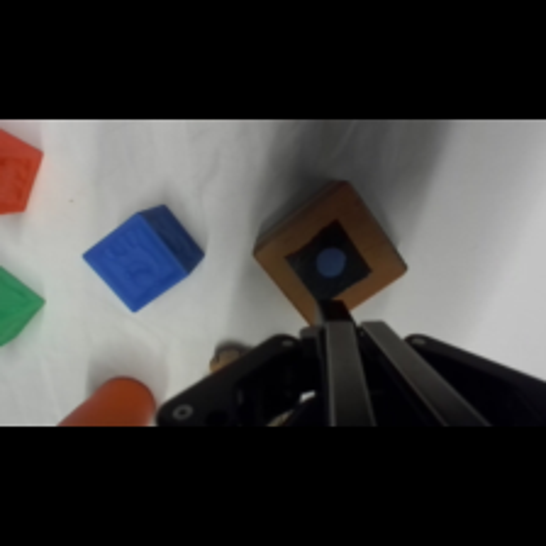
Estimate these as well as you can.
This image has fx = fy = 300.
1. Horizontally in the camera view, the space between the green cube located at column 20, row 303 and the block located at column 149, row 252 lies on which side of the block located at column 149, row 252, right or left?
Left
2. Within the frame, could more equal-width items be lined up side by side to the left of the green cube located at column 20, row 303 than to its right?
No
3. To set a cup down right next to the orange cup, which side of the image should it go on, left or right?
Left
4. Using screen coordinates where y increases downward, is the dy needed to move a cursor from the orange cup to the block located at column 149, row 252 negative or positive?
Negative
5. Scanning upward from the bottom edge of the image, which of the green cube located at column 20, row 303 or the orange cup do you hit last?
The green cube
